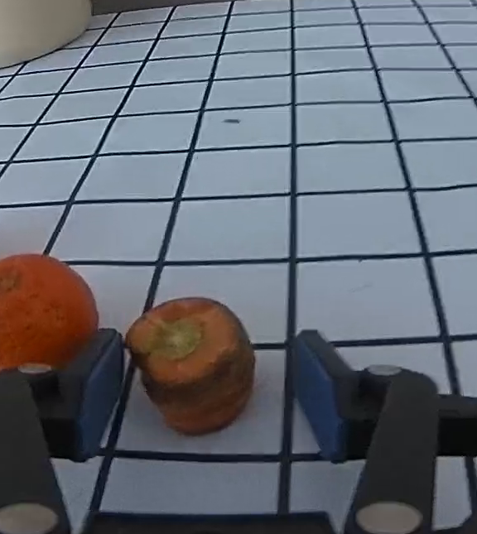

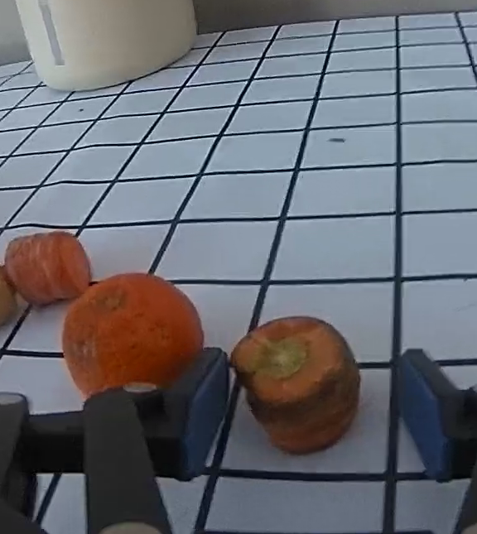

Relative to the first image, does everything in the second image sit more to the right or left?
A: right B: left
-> A
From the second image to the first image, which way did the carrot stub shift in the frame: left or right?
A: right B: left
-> B
